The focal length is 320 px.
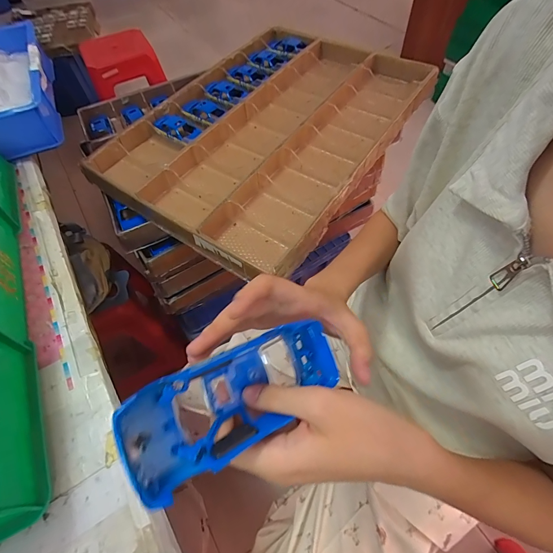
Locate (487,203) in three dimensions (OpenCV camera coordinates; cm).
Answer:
(14.1, -4.9, 21.5)

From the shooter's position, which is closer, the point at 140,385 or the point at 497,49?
the point at 497,49

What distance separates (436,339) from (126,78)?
5.400 ft

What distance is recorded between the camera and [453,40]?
70.50 inches

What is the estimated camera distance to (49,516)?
287 millimetres

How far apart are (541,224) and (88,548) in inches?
16.94

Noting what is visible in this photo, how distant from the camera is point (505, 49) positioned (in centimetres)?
22.4

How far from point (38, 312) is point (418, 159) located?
18.78 inches

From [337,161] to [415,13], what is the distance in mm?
2284

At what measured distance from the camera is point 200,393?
0.605m

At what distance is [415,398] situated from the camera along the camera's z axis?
0.397 metres

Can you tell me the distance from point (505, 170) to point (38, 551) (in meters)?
0.466

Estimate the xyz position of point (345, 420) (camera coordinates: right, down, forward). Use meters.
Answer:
(0.037, 0.078, 0.175)

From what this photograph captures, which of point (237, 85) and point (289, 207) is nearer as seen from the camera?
point (289, 207)

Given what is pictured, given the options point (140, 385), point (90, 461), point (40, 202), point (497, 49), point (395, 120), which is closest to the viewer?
point (497, 49)

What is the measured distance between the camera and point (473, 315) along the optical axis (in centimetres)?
26.0

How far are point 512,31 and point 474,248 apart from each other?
0.483 ft

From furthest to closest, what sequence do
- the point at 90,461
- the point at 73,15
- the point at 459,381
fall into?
the point at 73,15 > the point at 90,461 > the point at 459,381

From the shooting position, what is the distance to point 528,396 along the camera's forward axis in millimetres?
219

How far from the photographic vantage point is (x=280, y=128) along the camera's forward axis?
73.5 centimetres

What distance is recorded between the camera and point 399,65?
75.2 cm

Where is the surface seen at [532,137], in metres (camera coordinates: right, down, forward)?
(0.152, -0.083, 0.191)

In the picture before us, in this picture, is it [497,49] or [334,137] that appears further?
[334,137]
